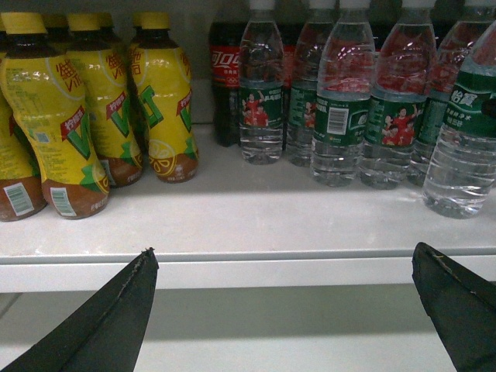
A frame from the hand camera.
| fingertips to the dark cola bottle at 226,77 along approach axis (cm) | 41.2 |
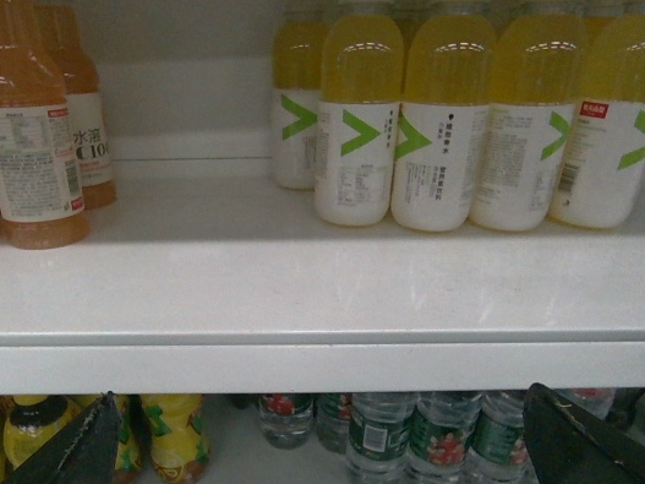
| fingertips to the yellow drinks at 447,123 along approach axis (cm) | 30.5 |
